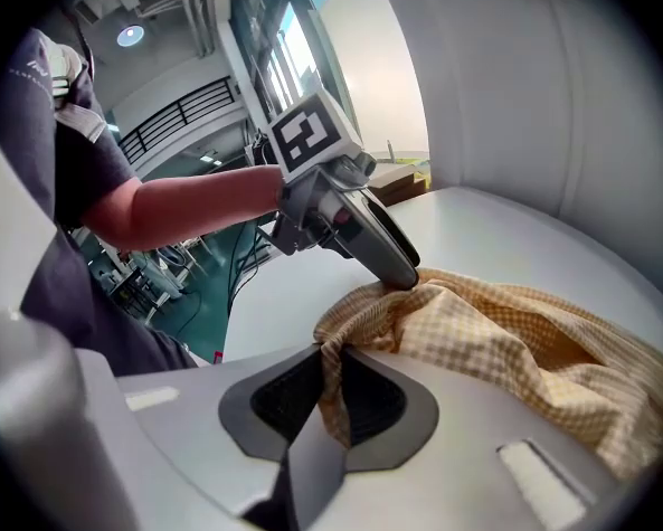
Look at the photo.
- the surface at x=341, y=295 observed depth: 8.4 inches
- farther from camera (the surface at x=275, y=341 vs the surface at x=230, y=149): the surface at x=230, y=149
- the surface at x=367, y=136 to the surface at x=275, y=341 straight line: 52.8 inches
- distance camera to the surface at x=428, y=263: 8.1 inches
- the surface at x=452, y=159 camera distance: 13.9 inches
